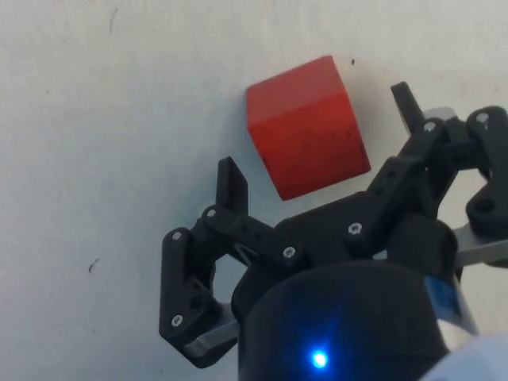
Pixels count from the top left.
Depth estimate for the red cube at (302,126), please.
Depth: 9.1 inches.
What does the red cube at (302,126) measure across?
1.9 inches
